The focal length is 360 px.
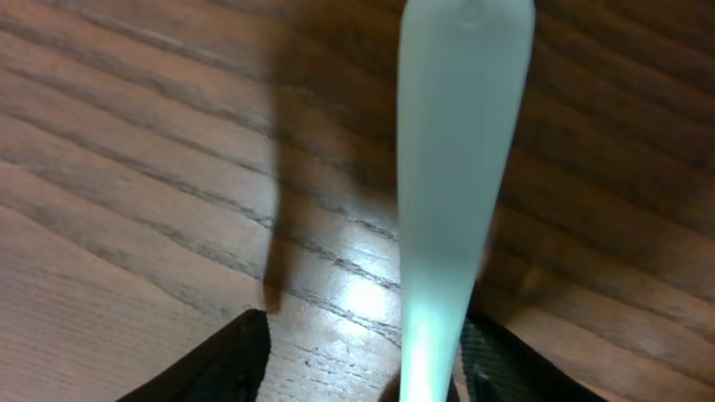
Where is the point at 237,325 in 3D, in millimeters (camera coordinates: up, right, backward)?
(-28, -27, -81)

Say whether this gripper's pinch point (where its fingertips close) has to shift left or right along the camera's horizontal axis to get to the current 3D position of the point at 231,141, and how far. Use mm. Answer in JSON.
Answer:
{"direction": "left", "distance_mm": 28}

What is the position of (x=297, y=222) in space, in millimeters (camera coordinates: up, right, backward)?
(-5, -15, -88)

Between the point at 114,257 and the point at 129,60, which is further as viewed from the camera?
the point at 114,257

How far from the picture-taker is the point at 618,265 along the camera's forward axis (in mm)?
84

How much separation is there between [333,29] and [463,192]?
0.041 meters

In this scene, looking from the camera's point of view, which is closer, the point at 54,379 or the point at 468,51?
the point at 468,51

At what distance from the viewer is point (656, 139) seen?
2.82 inches

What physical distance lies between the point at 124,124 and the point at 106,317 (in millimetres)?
64

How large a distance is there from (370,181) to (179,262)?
5.7 centimetres

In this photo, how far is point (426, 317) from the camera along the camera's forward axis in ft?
0.281

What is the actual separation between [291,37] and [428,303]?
6.4cm

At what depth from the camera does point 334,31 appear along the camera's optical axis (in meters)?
0.070

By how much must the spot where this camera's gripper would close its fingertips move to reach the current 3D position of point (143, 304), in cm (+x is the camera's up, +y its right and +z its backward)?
(0.3, -6.2, -1.0)

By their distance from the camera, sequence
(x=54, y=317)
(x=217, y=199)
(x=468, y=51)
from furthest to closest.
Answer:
(x=54, y=317)
(x=217, y=199)
(x=468, y=51)

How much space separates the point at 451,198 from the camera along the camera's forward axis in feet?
0.242

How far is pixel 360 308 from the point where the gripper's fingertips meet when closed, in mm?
5

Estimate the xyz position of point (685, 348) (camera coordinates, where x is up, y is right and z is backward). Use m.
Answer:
(-0.038, 0.083, -0.092)

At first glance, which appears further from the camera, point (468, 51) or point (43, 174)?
point (43, 174)

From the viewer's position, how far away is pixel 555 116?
0.072 metres

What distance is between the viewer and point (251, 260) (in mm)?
95

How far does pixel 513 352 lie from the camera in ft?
0.224

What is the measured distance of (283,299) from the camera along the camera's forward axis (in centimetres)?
9.9

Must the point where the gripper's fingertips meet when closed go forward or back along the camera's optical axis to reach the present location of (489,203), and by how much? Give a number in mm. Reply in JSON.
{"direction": "back", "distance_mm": 20}

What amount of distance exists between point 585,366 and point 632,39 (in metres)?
0.083

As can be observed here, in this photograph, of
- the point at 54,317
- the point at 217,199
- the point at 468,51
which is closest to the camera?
the point at 468,51

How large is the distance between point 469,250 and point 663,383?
2.87 inches
